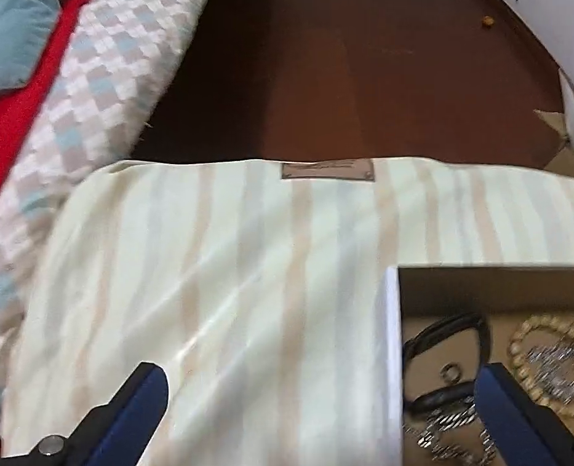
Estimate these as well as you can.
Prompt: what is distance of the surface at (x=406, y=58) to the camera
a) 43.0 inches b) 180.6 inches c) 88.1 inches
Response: a

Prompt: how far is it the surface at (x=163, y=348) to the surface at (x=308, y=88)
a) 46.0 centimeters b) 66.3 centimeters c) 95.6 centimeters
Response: c

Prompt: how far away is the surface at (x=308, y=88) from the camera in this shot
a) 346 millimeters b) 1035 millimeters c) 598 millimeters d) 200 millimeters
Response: b

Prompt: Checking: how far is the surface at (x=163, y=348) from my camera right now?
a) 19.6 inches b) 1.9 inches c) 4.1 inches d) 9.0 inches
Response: d

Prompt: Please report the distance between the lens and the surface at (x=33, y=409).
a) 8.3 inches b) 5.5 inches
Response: a

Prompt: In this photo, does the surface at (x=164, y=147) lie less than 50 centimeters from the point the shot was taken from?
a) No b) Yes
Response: a

